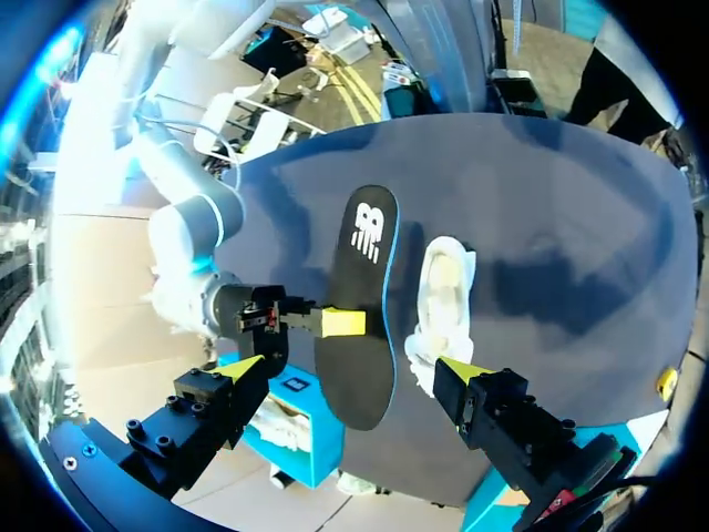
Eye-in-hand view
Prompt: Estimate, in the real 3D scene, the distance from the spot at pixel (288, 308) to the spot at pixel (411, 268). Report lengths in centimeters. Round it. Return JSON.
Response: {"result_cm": 28}

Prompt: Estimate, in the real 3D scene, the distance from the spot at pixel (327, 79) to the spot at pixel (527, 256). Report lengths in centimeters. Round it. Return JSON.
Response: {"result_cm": 206}

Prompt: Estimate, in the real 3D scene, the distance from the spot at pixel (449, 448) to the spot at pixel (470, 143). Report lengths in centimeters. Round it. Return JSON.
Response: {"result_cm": 66}

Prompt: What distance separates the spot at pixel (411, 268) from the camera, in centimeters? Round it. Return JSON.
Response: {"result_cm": 45}

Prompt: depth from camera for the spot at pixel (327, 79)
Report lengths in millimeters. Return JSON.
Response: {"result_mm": 1496}

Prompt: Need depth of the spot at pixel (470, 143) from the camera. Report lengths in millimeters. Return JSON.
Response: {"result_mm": 376}

